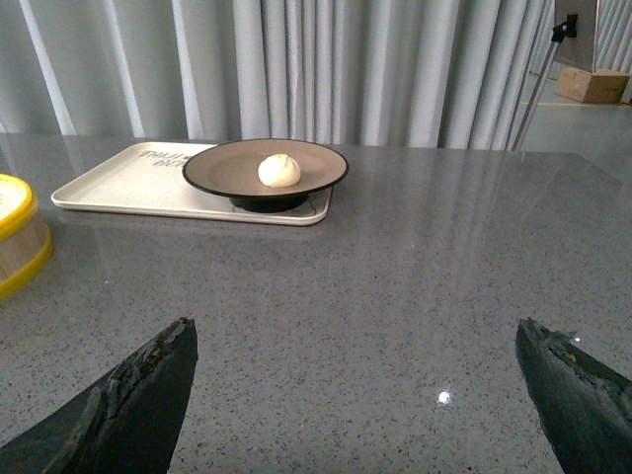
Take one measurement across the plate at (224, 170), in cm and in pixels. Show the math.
Real span ≈ 20.9 cm
Opposite edges: (184, 175), (344, 175)
Span in pixels = 344 − 184 = 160 px
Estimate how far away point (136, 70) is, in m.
0.733
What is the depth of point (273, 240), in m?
0.457
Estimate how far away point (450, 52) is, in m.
0.698
